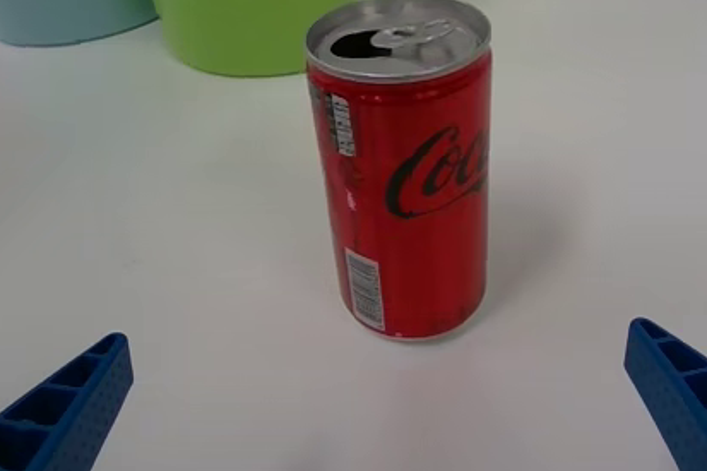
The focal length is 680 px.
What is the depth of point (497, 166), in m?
0.301
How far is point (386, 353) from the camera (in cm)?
22.2
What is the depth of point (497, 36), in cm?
40.8
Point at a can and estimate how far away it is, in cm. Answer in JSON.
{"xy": [401, 163], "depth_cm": 17.9}
